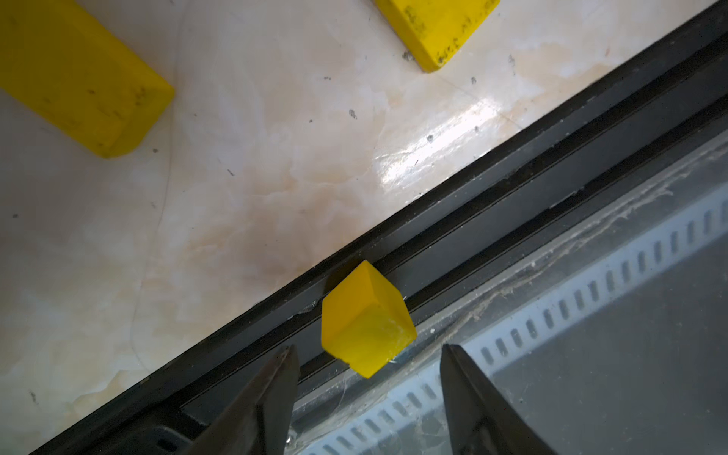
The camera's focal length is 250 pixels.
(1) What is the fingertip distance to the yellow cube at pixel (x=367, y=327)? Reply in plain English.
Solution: The yellow cube at pixel (x=367, y=327) is located 1.2 centimeters from the end effector's fingertips.
